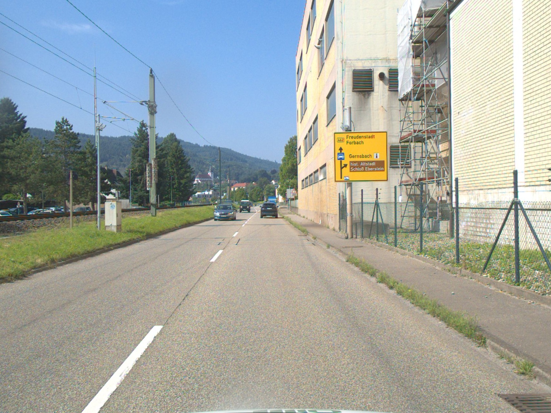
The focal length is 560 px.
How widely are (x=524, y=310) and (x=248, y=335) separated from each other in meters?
3.94

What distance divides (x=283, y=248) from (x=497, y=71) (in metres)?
8.95

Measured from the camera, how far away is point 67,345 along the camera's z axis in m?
6.29

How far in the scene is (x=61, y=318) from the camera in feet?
25.1

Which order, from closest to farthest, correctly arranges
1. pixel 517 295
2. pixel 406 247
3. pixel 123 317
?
pixel 123 317, pixel 517 295, pixel 406 247

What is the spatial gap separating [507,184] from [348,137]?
9733 millimetres

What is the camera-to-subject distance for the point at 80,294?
32.4ft

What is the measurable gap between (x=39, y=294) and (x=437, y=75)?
20.3 m

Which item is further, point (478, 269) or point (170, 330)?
point (478, 269)

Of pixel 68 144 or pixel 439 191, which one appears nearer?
pixel 439 191

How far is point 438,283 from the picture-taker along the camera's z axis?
10.4m

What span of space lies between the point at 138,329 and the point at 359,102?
23132mm

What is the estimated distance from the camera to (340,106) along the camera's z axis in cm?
2838

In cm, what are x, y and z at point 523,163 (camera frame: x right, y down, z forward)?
(583, -96, 1315)

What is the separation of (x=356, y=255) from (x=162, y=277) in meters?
6.35

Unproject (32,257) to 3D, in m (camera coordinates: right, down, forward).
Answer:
(-6.20, 1.24, 14.11)

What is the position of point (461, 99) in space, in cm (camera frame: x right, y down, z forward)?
(576, -315, 1729)

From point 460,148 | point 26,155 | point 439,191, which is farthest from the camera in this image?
point 26,155

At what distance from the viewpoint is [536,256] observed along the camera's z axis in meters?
11.5

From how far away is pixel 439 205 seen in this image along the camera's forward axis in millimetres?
25197

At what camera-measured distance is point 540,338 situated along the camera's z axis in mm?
6312

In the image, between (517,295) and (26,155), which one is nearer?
(517,295)

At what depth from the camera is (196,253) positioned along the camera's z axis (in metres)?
18.0
